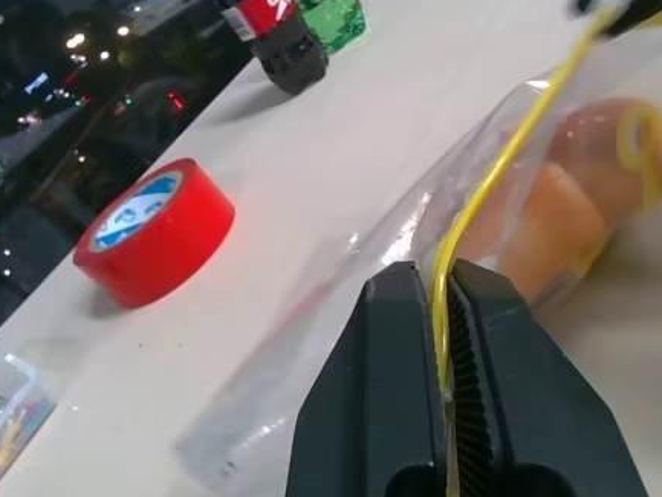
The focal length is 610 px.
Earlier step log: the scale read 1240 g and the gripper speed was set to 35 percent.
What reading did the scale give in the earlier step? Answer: 1240 g
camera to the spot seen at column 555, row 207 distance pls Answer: 16 cm.
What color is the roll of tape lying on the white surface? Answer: The roll of tape is red.
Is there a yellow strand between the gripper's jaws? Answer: Yes, a yellow strand runs between the jaws.
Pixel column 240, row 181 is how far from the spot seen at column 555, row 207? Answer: 34 cm.
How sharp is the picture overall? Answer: Somewhat soft and blurry.
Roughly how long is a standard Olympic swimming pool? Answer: A standard Olympic swimming pool is 50 meters long.
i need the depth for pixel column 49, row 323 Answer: 49 cm.
